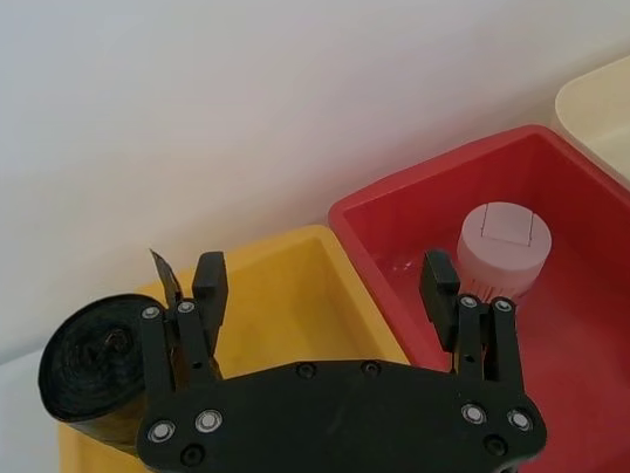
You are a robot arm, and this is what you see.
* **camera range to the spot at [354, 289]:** 279 millimetres
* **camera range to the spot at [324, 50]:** 269 millimetres
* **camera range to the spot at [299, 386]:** 111 millimetres
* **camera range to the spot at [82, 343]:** 157 millimetres
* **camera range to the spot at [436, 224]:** 358 millimetres
